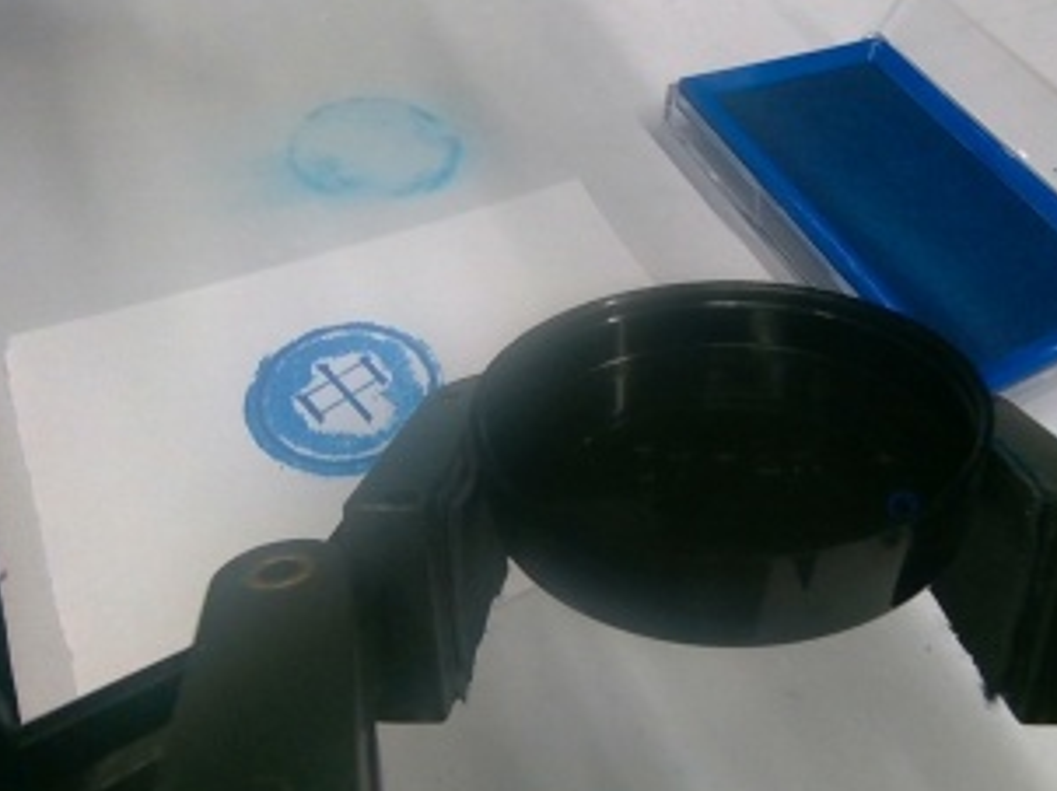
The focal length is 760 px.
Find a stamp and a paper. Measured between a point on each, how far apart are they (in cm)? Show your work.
Stamp: at (344, 383), depth ≈ 17.6 cm
Paper: at (180, 474), depth ≈ 15.9 cm
Difference in the image plane ≈ 3.4 cm
Depth difference = 17.6 - 15.9 = 1.7 cm
Distance = √(difference in the image plane² + depth difference²) = √(3.4² + 1.7²) = 3.8 cm
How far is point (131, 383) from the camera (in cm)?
16.9
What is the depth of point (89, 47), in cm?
22.9
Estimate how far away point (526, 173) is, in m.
0.224
